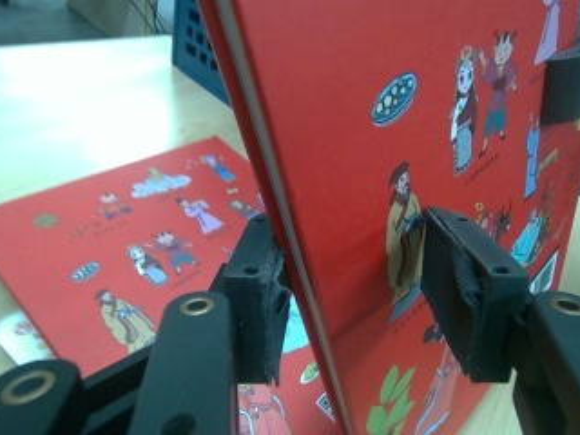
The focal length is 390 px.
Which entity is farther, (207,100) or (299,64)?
(207,100)

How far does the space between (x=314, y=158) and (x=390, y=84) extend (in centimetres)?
2.4

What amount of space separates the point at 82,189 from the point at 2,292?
72mm

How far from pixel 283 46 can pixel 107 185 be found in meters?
0.24

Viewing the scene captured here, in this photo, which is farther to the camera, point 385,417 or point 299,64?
point 385,417

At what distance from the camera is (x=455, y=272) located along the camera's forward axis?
0.08 metres

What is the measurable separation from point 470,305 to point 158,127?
35.1 cm

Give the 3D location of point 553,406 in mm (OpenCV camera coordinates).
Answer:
(42, 30, 60)

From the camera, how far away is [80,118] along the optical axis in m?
0.35

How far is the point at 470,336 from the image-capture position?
2.75 inches

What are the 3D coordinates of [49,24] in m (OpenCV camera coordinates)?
(-1.003, -0.809, 1.707)

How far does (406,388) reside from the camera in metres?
0.14

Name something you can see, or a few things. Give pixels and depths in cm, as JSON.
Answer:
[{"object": "book", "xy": [439, 109], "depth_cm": 9.0}]

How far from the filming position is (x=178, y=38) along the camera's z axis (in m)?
0.44

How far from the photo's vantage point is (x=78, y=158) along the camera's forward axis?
0.31 metres

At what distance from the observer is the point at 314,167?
0.07m

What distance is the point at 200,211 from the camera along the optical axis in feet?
0.88

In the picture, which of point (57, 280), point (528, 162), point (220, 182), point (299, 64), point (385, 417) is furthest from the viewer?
point (220, 182)
